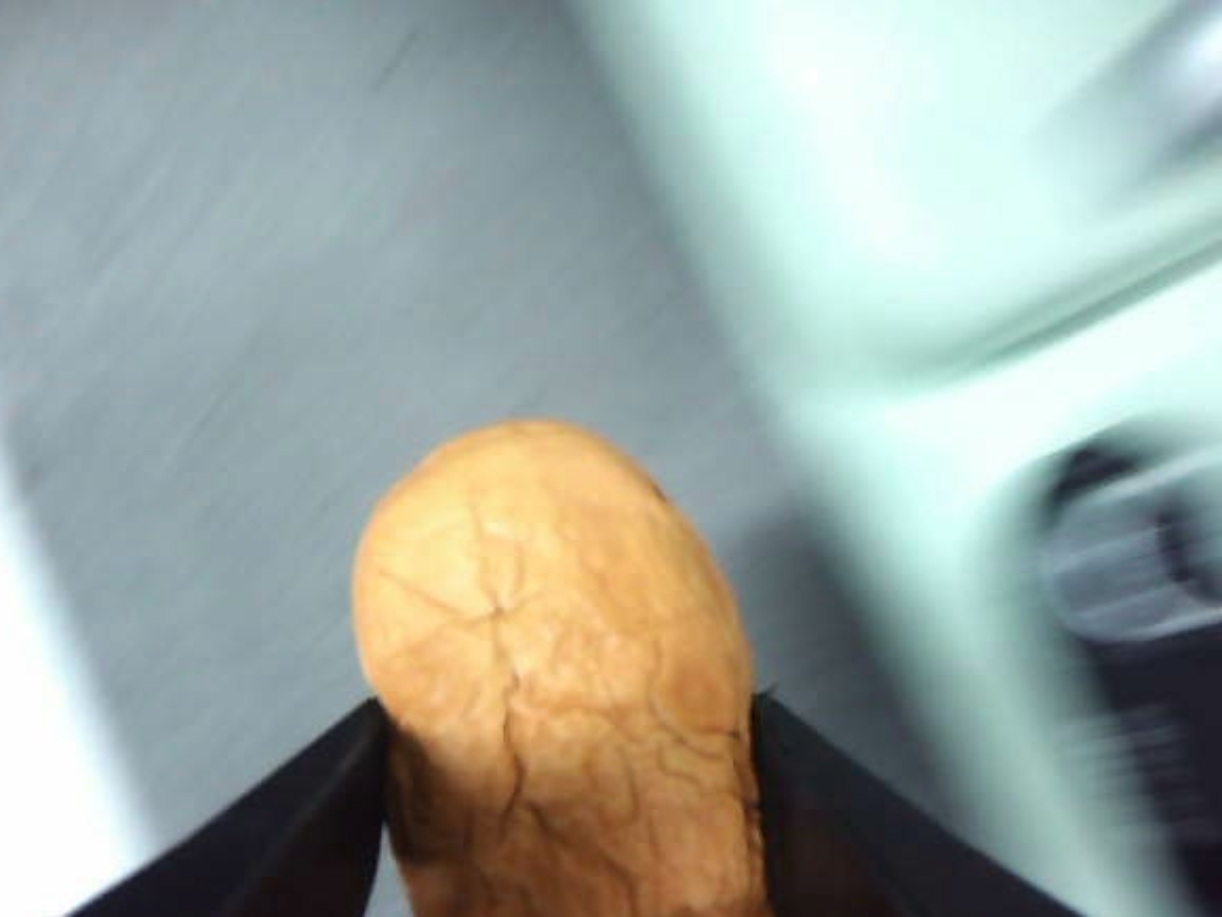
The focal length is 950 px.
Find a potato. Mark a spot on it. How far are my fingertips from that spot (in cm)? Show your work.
Where the fingertips would meet: pixel (572, 730), depth: about 12.3 cm
Potato: pixel (555, 648), depth: about 11.0 cm
Forward = object depth - fingertip depth = 11.0 - 12.3 = -1.3 cm
Right of the fingertips: about -0.2 cm
Down from the fingertips: about -1.3 cm
Straight-line distance = sqrt(forward^2 + right^2 + down^2) = sqrt((-1.3)^2 + (-0.2)^2 + (-1.3)^2) = 1.8 cm
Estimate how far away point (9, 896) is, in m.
0.27
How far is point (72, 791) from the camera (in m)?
0.27
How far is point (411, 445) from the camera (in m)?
0.28
